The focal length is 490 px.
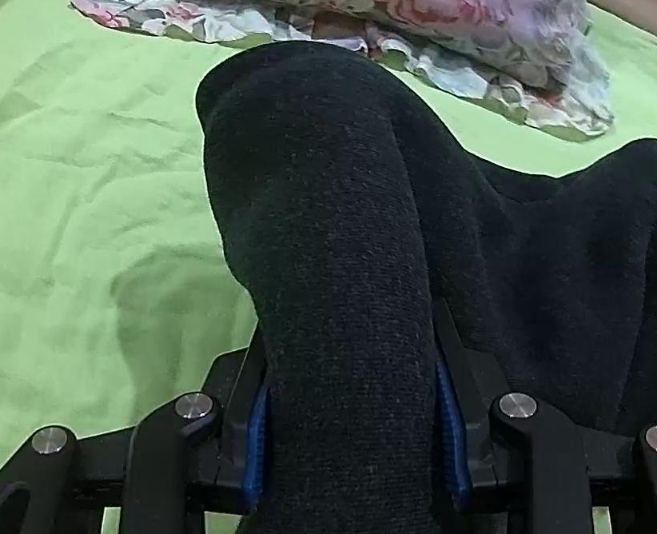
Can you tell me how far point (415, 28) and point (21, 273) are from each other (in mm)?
306

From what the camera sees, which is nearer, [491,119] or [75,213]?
[75,213]

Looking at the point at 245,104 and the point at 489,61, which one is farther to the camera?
the point at 489,61

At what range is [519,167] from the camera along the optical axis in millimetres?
327

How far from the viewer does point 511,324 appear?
0.13 meters

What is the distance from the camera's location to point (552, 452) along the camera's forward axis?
67 millimetres

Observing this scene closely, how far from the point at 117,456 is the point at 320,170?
2.83 inches

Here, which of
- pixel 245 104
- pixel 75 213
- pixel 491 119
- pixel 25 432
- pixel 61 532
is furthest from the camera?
pixel 491 119

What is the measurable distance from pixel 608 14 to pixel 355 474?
51.9cm

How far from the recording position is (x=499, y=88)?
0.35 m

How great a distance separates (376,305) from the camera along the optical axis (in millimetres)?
88

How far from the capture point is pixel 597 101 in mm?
375

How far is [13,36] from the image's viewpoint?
264 millimetres

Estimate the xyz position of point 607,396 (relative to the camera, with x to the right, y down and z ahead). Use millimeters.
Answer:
(87, 45, 136)

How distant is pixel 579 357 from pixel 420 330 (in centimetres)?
7.5

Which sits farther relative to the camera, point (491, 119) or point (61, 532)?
point (491, 119)

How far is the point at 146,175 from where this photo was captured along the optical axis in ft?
0.81

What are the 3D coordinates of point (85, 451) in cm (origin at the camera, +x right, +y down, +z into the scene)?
(-4.2, 3.3, 7.4)

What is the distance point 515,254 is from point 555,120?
271 mm

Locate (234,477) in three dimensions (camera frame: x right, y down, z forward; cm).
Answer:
(-1.5, 3.3, 7.1)

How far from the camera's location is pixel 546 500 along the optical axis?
59mm

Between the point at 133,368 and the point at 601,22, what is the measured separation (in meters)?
0.50

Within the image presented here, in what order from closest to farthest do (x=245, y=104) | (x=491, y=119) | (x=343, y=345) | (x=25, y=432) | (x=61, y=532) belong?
(x=61, y=532)
(x=343, y=345)
(x=245, y=104)
(x=25, y=432)
(x=491, y=119)
